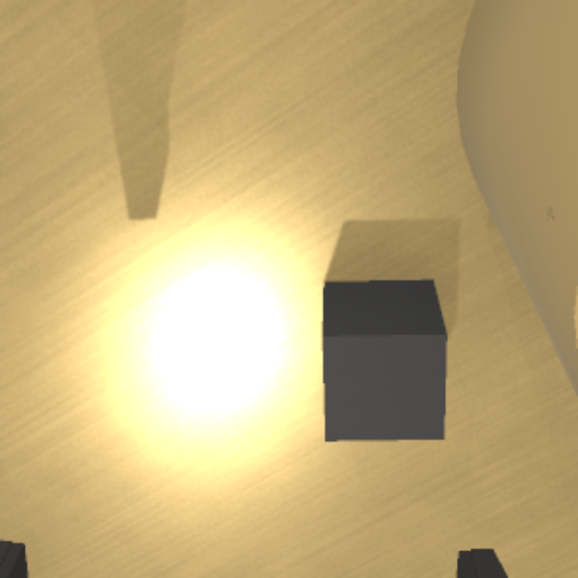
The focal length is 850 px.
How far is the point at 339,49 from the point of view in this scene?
158mm

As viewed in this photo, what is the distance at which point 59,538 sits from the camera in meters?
0.21

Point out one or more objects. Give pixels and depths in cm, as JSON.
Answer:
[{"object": "block", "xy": [384, 361], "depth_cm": 16.0}]

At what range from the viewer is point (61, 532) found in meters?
0.21

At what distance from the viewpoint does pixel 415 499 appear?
8.00 inches

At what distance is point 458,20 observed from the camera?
6.06 inches

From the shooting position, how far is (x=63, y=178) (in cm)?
17.2
